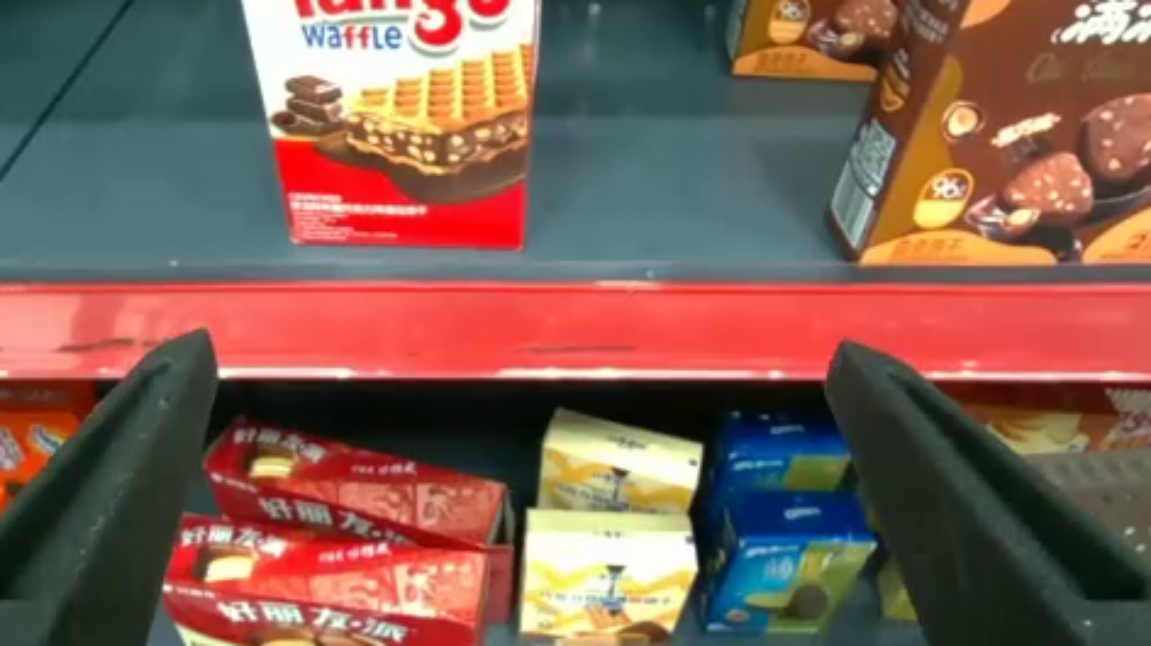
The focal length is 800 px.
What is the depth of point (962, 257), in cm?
35.0
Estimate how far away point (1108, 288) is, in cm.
34.6
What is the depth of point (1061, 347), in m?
0.359
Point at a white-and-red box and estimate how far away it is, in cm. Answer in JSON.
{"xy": [391, 28], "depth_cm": 30.3}
